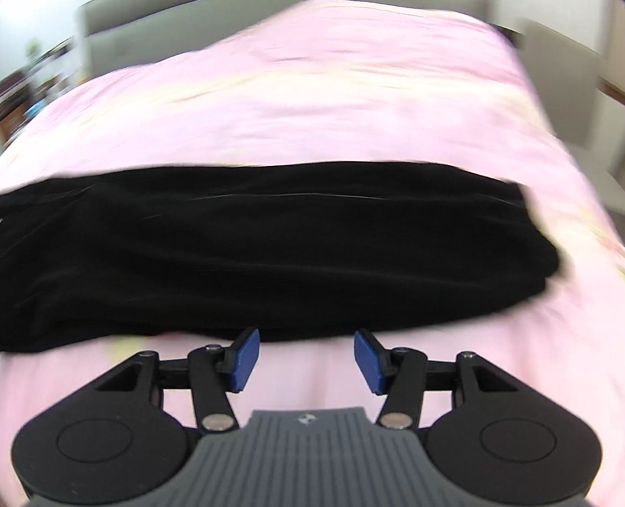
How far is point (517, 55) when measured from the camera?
64.7 centimetres

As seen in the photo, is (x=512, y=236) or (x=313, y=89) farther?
(x=313, y=89)

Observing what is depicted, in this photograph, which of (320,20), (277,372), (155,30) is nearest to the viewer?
(277,372)

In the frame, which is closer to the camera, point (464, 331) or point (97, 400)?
point (97, 400)

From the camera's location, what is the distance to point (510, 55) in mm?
618

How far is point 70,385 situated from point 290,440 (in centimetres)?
24.8

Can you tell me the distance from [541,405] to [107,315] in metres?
0.284

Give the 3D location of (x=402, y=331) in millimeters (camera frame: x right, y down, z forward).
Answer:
(65, 56, 202)

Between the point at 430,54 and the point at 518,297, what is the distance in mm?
648

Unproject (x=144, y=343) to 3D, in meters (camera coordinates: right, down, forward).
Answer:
(-0.132, 0.070, 0.202)

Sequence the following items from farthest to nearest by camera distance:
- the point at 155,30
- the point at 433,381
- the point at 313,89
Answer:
the point at 155,30
the point at 313,89
the point at 433,381

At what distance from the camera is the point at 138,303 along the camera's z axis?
8.41 inches

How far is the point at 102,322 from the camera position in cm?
21.1

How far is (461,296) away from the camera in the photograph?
0.206 metres

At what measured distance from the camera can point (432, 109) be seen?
0.404 metres

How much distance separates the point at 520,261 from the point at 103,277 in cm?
38.7

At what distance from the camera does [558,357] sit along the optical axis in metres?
0.169

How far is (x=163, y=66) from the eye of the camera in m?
0.728

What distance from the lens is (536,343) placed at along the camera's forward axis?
0.181 m

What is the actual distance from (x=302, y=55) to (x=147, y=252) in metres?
0.645

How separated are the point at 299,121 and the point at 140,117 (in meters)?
0.369

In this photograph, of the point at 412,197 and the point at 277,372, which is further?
the point at 412,197

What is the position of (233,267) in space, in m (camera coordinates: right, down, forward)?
(-0.062, 0.011, 0.228)
